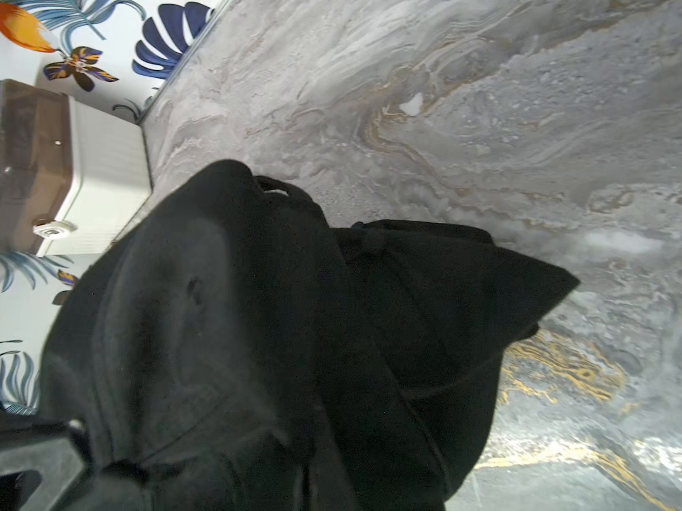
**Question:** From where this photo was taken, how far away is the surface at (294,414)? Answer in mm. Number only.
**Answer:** 78

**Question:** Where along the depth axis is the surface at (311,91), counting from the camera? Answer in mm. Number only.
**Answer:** 341

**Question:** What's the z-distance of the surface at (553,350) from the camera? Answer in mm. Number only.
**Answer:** 225

